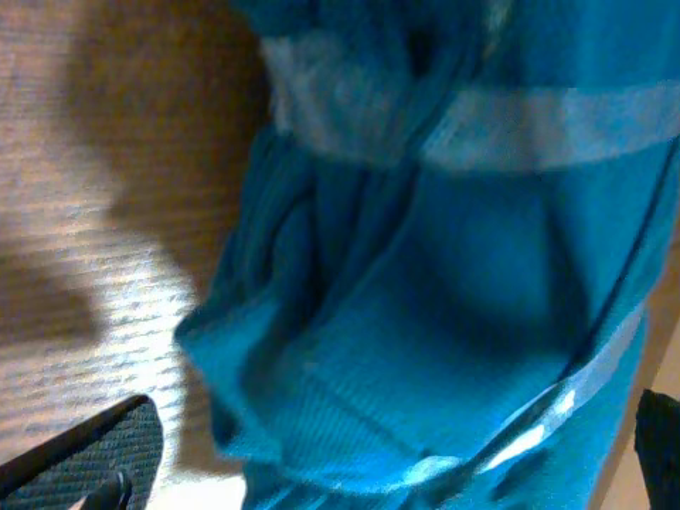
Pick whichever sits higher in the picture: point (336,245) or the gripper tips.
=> point (336,245)
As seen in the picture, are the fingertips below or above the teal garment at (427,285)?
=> below
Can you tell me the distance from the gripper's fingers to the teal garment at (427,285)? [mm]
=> 36
